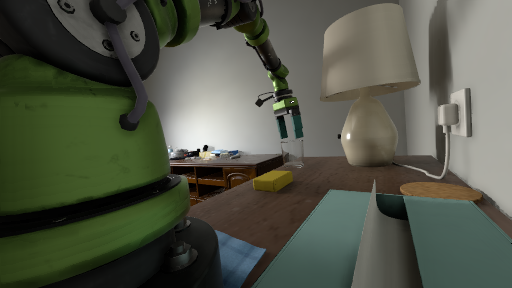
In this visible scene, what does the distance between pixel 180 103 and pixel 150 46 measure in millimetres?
3140

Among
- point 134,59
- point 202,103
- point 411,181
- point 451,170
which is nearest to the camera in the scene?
point 134,59

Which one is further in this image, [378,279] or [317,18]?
[317,18]

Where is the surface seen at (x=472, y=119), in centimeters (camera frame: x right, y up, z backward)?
(36.4, 4.1, -31.9)

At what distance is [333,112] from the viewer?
68.79 inches

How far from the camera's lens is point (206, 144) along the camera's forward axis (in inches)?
109.35

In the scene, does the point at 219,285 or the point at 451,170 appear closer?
the point at 219,285

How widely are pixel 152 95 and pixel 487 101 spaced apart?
3.976m

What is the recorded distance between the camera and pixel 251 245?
0.224m

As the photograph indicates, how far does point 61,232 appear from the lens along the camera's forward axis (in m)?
0.085

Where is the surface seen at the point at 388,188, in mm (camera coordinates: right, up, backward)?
(257, -86, -368)

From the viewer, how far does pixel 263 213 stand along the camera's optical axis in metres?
0.313

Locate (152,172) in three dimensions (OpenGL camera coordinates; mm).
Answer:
(-70, -19, -129)

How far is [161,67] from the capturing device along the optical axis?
3.211 meters

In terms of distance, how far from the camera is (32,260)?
0.266 feet

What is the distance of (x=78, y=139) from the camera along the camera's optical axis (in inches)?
3.88

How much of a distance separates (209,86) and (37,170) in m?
2.704

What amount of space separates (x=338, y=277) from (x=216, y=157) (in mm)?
2243

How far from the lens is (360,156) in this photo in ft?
1.811

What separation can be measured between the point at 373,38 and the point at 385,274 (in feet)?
1.760

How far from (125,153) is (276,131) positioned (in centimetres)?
201.7

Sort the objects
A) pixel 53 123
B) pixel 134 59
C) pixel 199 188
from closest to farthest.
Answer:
pixel 53 123 → pixel 134 59 → pixel 199 188

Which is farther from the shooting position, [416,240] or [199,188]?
[199,188]
